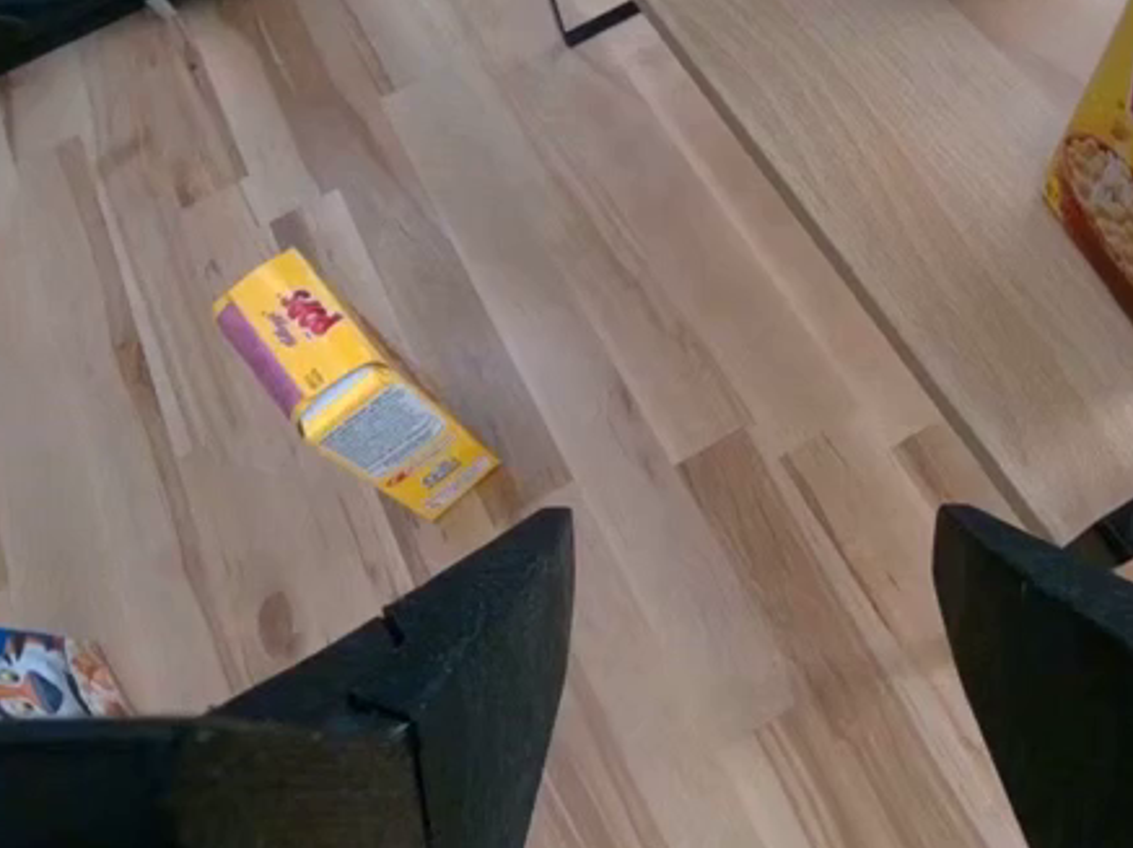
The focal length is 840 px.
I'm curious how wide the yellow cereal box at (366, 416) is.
1.5 in

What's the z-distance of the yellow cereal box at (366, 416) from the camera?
11.9 in

